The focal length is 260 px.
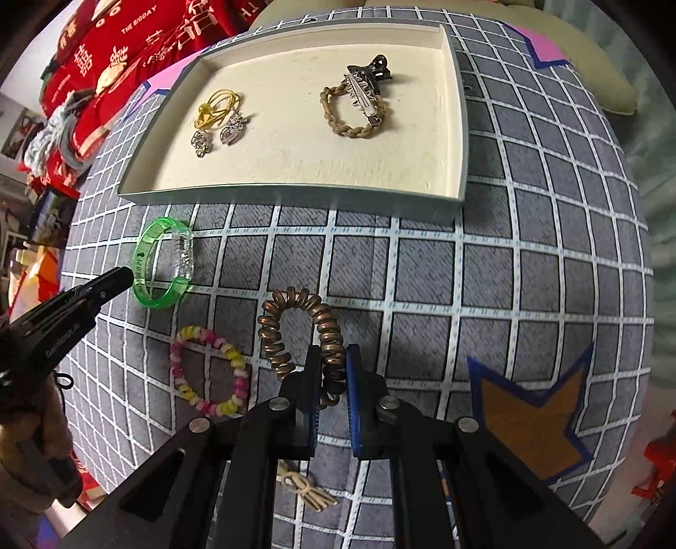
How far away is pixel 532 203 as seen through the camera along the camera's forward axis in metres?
0.129

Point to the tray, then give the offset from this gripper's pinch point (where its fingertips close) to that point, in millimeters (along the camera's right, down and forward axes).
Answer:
[459,127], offset (77, -135, -7)

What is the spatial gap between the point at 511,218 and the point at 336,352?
134 millimetres

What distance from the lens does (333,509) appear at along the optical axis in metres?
0.132

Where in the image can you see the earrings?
[232, 131]

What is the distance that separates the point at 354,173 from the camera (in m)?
0.156

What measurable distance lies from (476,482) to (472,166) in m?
0.172

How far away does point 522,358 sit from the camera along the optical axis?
121 mm

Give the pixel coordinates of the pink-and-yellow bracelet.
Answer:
(209, 372)

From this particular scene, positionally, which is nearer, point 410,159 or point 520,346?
point 520,346

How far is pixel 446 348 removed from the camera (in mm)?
133

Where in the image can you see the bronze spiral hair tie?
(296,334)

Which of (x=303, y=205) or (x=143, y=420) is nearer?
(x=303, y=205)

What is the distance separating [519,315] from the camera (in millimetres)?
125

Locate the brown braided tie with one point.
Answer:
(353, 114)

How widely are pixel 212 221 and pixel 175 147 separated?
0.399 feet

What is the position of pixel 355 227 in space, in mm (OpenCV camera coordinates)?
(14, -37, 153)

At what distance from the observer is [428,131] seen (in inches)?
5.85

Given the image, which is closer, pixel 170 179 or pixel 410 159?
pixel 410 159

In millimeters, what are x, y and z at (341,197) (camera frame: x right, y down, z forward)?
(5, -49, 134)

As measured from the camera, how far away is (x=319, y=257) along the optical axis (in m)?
0.156

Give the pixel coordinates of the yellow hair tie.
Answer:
(216, 108)

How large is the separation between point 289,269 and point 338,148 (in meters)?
0.090
